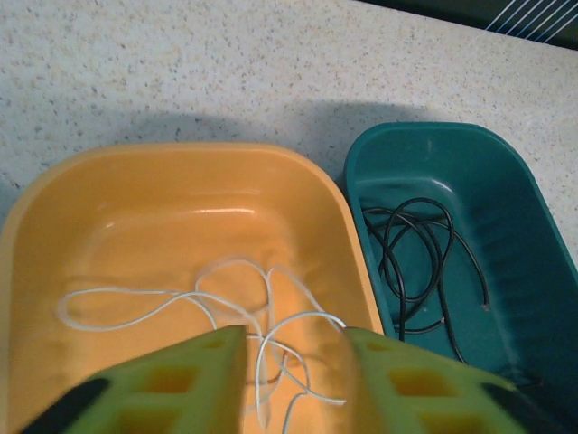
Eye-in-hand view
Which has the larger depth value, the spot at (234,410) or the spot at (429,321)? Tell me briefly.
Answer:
The spot at (429,321), by depth.
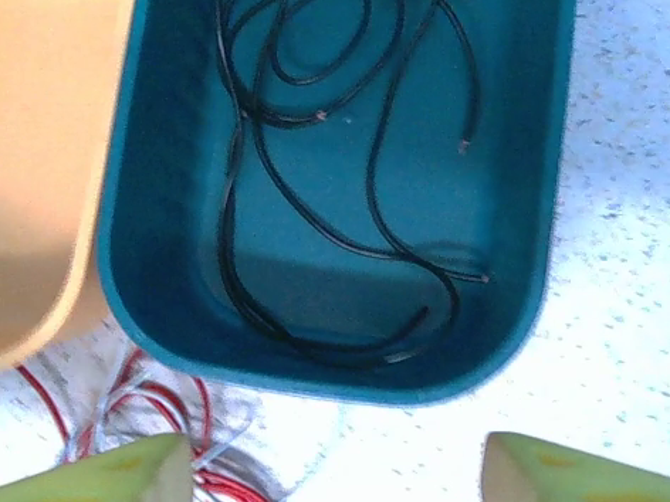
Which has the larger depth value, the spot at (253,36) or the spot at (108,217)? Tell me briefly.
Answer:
The spot at (253,36), by depth.
